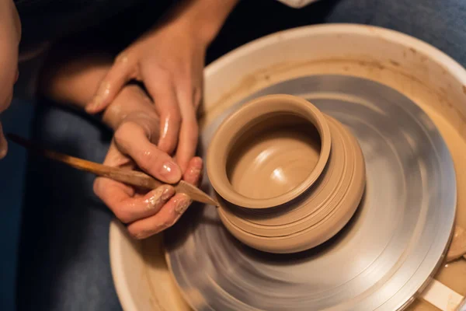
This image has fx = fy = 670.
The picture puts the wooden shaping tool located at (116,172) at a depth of 69.2 cm.
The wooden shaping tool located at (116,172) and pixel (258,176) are 15.2 cm apart.
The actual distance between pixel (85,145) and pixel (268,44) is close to 26.4 cm.
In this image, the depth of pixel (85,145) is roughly 86.2 cm.
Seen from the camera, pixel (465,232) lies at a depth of 67.5 cm.
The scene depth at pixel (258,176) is 73.0 cm.
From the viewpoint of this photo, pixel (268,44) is 83.2 cm away.
